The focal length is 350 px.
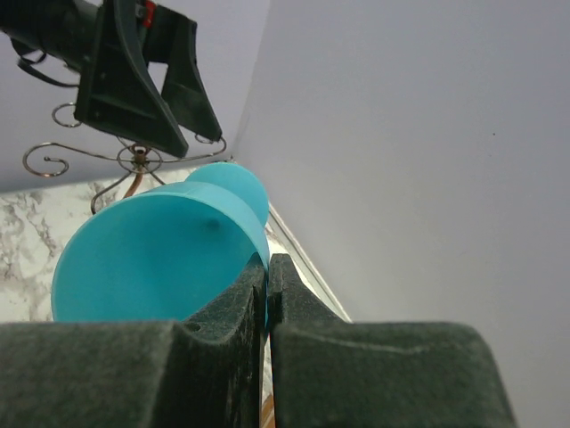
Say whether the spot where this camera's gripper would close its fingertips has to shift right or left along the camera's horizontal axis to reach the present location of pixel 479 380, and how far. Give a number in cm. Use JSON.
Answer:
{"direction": "right", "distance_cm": 2.4}

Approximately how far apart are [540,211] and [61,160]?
903 millimetres

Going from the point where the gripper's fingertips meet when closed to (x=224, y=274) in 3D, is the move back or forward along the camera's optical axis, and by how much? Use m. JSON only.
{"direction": "forward", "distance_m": 0.042}

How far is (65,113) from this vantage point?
2.339 ft

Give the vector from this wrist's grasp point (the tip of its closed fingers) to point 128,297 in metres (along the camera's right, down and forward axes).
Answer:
(-0.066, 0.020, 0.012)

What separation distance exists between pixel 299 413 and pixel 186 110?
14.61 inches

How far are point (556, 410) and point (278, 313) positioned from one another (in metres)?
0.634

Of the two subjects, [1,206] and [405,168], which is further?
[1,206]

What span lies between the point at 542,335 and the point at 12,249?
0.910 m

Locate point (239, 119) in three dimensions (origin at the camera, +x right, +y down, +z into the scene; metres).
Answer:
(-0.136, -0.273, 1.000)

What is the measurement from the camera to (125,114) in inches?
10.91

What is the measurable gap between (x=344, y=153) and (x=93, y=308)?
64.2 cm

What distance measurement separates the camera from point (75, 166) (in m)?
0.812

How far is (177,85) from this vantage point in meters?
0.355

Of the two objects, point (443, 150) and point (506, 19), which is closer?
point (506, 19)

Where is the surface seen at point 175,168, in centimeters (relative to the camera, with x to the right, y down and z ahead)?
(-30.1, -12.9, 95.2)

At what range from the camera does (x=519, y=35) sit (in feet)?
1.482

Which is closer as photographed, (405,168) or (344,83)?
(405,168)

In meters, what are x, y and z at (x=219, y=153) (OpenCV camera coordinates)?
(-0.202, -0.185, 1.054)

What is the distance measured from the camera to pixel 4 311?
1.913 feet

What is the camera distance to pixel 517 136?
0.478 meters

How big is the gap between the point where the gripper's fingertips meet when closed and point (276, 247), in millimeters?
735

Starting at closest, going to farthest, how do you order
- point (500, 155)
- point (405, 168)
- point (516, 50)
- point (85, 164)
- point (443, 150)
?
point (516, 50), point (500, 155), point (443, 150), point (405, 168), point (85, 164)

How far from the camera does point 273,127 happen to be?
0.900m

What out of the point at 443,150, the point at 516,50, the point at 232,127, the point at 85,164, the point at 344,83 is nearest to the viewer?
the point at 516,50

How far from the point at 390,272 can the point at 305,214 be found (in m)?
0.261

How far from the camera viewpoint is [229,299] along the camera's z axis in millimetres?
94
